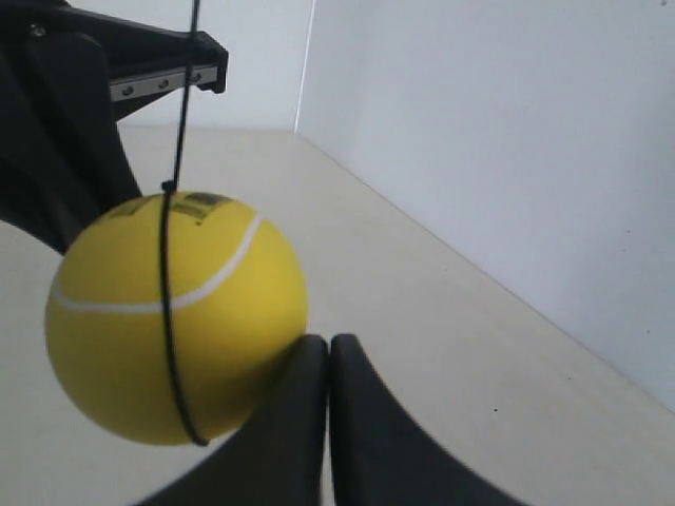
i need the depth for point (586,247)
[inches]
about 17.5 inches
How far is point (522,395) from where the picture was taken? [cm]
about 38.0 centimetres
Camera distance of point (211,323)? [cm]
about 9.5 centimetres
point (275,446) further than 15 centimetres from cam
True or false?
false
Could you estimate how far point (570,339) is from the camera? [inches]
about 18.1 inches
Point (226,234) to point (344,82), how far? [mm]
about 705 millimetres
